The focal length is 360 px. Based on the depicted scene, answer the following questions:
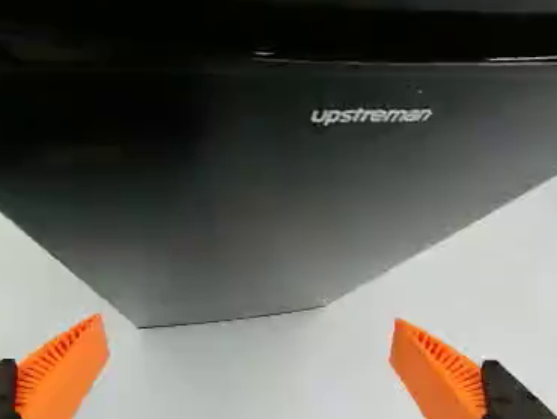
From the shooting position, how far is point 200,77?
0.182 metres

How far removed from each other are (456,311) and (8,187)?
3.474 feet

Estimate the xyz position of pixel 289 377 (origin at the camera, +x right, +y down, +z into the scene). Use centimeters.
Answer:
(2.7, 39.5, 80.7)

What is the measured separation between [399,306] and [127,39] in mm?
956

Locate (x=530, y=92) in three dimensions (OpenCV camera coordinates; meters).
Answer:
(0.151, -0.069, 0.235)

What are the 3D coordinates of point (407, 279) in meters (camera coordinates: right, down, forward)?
(0.356, 0.198, 1.008)

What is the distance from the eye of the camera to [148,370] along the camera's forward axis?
74.5 centimetres

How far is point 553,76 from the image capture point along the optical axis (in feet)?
0.738

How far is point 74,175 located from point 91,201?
35mm

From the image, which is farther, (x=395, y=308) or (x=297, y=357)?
(x=395, y=308)

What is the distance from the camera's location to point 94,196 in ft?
0.848

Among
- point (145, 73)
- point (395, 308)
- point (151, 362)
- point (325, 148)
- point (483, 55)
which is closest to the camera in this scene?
point (145, 73)

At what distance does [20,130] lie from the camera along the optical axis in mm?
190

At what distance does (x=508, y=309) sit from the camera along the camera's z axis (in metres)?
1.029

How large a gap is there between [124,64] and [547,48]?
0.219 meters

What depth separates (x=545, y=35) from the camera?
20.9 cm

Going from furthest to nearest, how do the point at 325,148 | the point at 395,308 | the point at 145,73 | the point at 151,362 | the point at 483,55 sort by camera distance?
the point at 395,308
the point at 151,362
the point at 325,148
the point at 483,55
the point at 145,73

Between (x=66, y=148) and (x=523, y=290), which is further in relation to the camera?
(x=523, y=290)

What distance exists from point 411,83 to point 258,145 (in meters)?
0.094

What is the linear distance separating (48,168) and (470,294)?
3.578 feet

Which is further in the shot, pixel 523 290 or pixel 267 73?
pixel 523 290

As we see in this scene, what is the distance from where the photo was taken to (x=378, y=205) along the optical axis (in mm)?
350

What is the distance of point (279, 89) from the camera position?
19.9 cm
